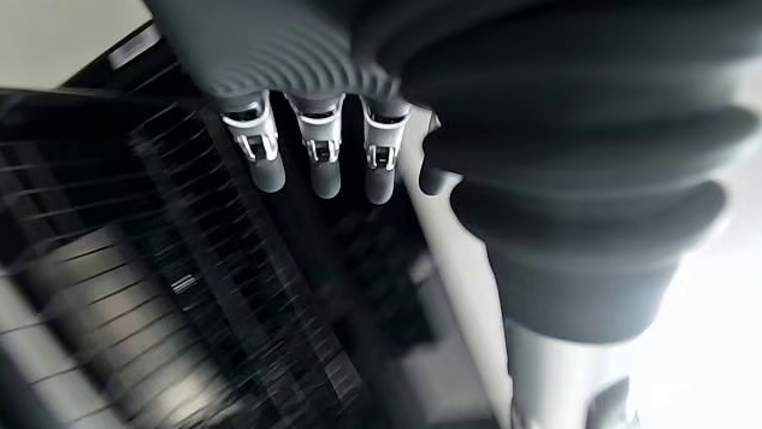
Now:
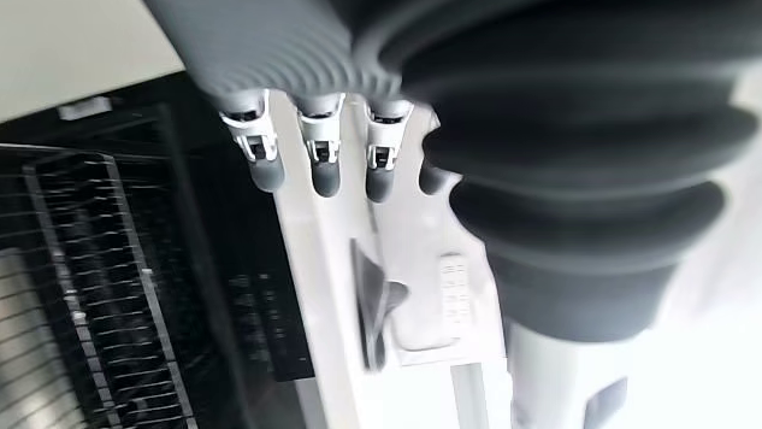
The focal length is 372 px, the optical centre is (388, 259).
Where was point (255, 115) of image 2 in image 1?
on the gripper
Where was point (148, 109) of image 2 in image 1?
hidden
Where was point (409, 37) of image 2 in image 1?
on the gripper
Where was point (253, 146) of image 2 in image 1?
on the gripper
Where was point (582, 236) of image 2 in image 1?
on the gripper
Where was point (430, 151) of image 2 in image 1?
on the gripper
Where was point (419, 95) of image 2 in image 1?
on the gripper
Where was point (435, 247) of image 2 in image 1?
hidden
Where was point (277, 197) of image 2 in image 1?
hidden
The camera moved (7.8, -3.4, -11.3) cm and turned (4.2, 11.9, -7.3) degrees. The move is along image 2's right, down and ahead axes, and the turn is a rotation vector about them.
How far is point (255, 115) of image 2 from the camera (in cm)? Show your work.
In image 1: it moves with the camera, so can't triangulate
Estimated depth ≈ 12.1 cm
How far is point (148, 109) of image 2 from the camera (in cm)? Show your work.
In image 1: hidden, so can't triangulate
Estimated depth ≈ 42.1 cm
